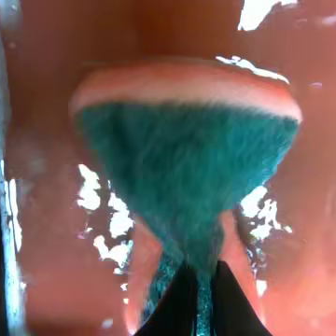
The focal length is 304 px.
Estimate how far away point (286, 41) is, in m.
0.080
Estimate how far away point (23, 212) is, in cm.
9.9
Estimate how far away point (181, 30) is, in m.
0.078
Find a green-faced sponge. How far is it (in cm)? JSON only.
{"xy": [183, 159], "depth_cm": 8.8}
